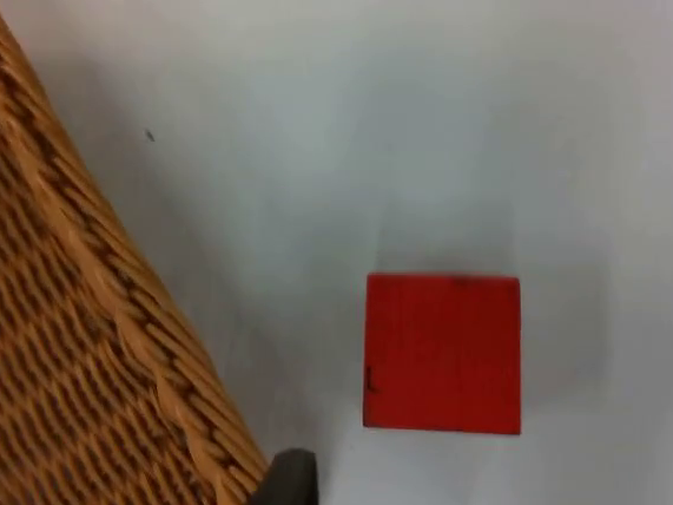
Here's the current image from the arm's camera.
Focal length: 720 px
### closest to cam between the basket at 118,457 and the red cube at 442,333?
Should be the red cube.

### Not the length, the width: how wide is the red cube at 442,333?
Probably around 4.6cm.

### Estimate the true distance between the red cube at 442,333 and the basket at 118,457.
~12.7cm

